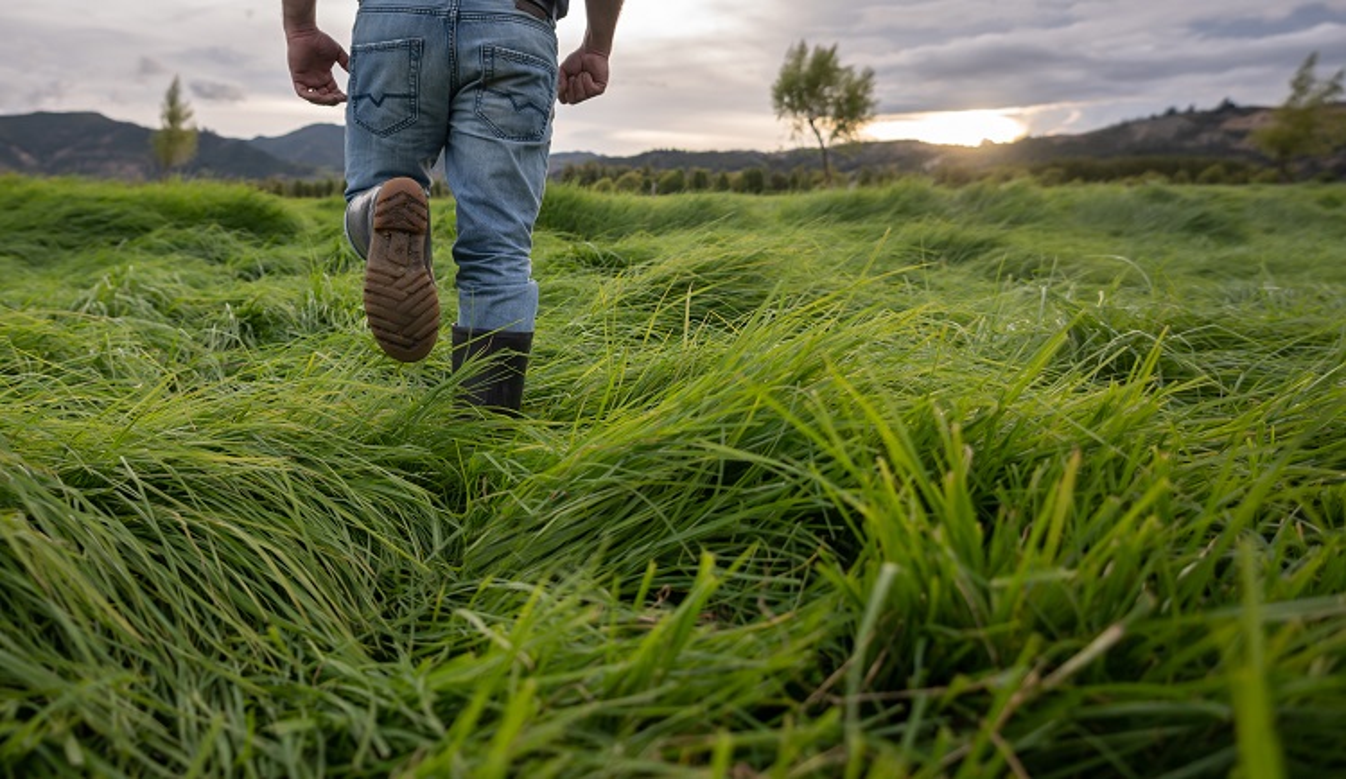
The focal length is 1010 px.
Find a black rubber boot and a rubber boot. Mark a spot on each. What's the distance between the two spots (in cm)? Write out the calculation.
Black rubber boot: pixel (496, 368), depth ≈ 172.5 cm
Rubber boot: pixel (397, 266), depth ≈ 157.9 cm
Offset across the image ≈ 20.3 cm
Depth offset = 172.5 - 157.9 = 14.6 cm
Distance = √(offset across the image² + depth offset²) = √(20.3² + 14.6²) = 25.0 cm
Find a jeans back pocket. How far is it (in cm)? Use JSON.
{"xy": [384, 85], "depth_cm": 171.3}
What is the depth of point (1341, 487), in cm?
128.0
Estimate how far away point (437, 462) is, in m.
1.533
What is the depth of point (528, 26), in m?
1.709
